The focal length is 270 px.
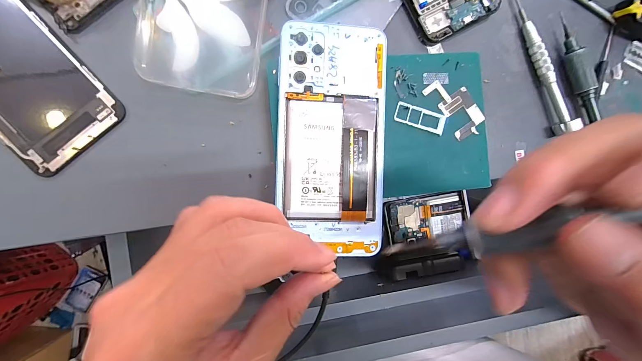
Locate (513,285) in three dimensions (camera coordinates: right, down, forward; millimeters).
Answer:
(82, 45, 116)

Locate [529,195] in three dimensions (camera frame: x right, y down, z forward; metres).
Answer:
(0.067, 0.005, 0.087)

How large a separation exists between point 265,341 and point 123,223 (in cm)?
14.7

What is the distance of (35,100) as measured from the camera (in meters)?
0.199

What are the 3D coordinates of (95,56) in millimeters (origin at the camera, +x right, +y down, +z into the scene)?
(-163, -90, 195)

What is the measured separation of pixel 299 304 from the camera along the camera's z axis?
0.470ft

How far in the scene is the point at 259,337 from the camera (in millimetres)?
131

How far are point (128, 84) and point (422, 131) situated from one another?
0.220 metres

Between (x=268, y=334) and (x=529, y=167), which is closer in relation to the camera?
(x=529, y=167)

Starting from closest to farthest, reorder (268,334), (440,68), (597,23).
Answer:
(268,334)
(440,68)
(597,23)

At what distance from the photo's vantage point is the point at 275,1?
0.210 m

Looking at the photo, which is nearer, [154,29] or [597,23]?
[154,29]

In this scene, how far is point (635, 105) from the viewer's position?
9.67 inches

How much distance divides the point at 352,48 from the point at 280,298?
0.170 metres

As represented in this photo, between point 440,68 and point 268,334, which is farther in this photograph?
point 440,68

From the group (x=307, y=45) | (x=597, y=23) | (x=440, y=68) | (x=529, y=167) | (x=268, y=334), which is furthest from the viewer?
(x=597, y=23)

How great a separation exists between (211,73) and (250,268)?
159mm

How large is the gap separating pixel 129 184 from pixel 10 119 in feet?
0.283

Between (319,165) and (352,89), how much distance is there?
0.194 ft

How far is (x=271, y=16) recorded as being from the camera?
207mm

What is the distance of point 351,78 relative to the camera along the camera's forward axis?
0.632ft

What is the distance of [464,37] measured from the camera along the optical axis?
229 millimetres

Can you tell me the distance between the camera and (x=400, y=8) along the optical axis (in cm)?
22.2
